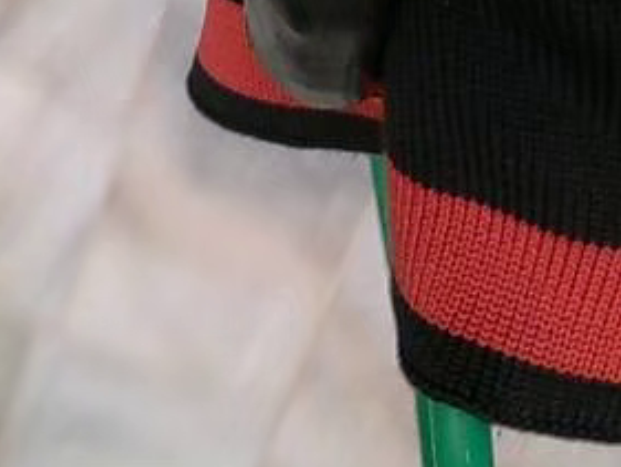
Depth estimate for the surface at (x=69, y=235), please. Somewhere near 94.6 cm.
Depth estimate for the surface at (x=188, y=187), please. Somewhere near 89.4 cm.
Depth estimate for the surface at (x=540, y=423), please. Somewhere near 7.0 cm.
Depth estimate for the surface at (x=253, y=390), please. Somewhere near 97.1 cm.
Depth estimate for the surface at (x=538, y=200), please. Somewhere near 6.3 cm.
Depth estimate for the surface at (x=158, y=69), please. Somewhere near 85.5 cm.
